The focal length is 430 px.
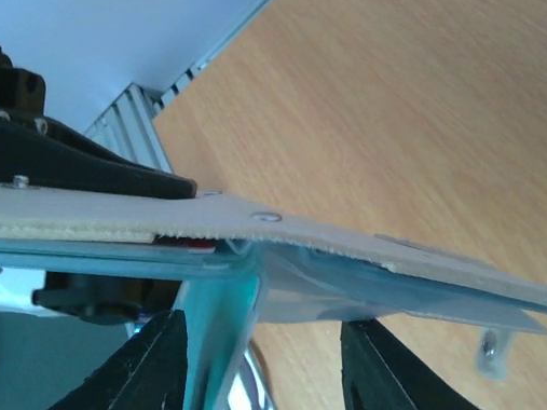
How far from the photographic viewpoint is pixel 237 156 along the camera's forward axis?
0.463m

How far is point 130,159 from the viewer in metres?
0.561

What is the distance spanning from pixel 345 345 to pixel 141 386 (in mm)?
44

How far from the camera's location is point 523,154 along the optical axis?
31.6 cm

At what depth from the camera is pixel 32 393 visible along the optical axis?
534 millimetres

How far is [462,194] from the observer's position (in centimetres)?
33.2

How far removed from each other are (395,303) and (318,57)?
394 mm

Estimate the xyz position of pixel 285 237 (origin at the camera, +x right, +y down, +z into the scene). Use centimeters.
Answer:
(0.2, 0.5, 7.1)

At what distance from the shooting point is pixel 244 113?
0.474 m

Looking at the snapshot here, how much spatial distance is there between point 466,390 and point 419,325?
51 millimetres

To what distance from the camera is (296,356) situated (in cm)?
37.1

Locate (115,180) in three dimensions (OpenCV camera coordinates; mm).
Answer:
(-47, -7, 125)

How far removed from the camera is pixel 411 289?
88 mm

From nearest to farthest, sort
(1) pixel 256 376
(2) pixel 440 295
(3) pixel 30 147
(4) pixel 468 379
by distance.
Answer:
(2) pixel 440 295 → (3) pixel 30 147 → (4) pixel 468 379 → (1) pixel 256 376

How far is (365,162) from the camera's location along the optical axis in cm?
38.2

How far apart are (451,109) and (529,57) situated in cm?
6.8

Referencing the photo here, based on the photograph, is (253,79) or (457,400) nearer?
(457,400)

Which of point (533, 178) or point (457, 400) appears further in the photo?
point (533, 178)

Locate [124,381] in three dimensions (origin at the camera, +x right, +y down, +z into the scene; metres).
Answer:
(-0.022, 0.026, 0.063)

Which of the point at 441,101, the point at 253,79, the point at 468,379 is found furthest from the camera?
the point at 253,79

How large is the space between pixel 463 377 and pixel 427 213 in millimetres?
120

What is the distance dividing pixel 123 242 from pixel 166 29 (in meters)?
0.568

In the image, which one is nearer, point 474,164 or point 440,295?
point 440,295
